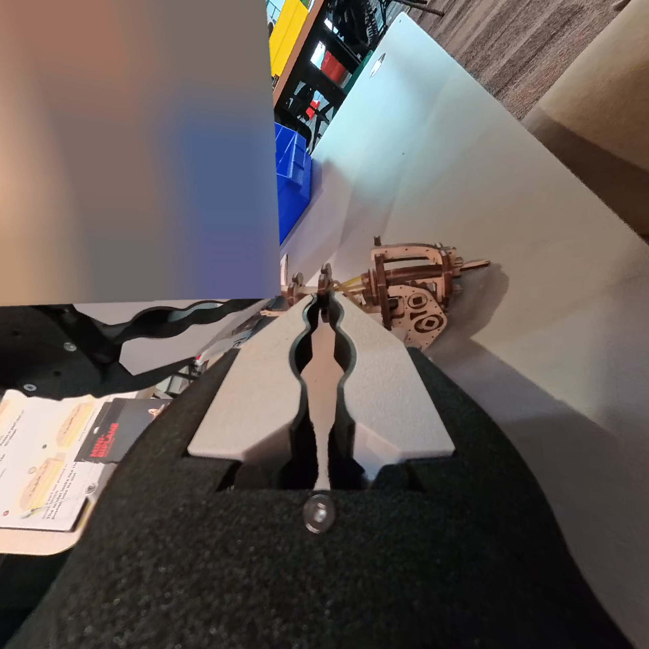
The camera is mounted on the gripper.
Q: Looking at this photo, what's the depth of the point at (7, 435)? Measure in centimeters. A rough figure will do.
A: 43cm
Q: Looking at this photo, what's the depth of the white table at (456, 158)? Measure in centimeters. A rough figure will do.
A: 19cm
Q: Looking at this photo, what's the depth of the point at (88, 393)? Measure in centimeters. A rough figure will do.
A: 17cm
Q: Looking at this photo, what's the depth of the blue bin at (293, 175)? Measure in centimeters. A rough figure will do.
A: 44cm
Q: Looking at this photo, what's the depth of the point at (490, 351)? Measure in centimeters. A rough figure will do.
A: 12cm
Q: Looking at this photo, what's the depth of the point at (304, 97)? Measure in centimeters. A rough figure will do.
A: 174cm
